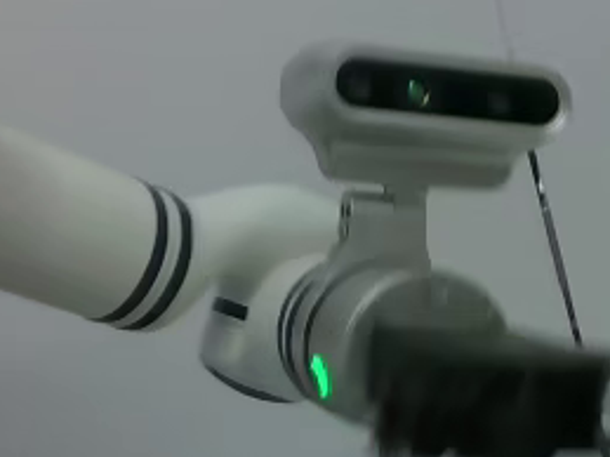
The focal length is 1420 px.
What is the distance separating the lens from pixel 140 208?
20.92 inches

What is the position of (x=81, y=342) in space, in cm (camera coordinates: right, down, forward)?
(-12.7, 6.6, 83.7)

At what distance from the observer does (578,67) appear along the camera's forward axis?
79.2 centimetres

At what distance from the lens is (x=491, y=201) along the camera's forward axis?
80.5 cm

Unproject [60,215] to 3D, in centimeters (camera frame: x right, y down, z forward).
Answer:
(-8.3, -0.4, 50.7)

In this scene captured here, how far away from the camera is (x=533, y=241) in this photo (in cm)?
80.4

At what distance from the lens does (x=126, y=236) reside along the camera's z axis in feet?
1.719

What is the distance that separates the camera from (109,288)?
0.526m

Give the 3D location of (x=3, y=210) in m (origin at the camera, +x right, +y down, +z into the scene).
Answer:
(-0.099, -0.005, 0.492)

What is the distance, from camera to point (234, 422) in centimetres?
83.2

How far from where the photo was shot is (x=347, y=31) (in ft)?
2.633

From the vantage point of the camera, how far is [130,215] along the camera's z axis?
526mm
